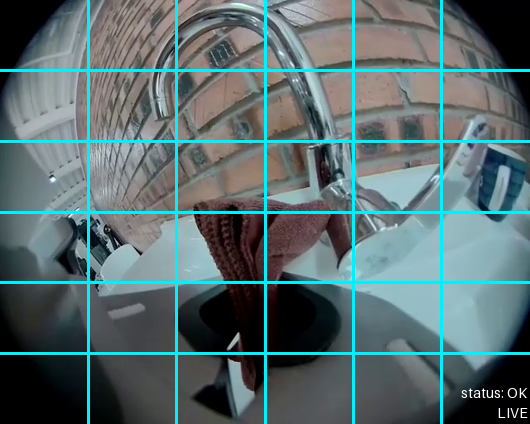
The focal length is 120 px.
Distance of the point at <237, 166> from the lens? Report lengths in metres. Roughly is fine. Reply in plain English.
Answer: Depth: 0.20 m.
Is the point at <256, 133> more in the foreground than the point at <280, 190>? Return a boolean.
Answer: True
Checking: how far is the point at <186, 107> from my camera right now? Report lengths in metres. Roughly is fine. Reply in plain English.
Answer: The point at <186, 107> sits about 0.16 m away.
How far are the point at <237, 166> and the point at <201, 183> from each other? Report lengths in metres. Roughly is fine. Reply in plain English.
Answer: roughly 0.10 m
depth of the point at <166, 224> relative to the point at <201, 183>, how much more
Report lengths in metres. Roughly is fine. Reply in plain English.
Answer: Approximately 0.13 m.
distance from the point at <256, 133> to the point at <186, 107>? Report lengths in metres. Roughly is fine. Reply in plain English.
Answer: My estimate is 0.14 m.
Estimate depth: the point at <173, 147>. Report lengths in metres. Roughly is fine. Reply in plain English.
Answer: I'd say 0.21 m.
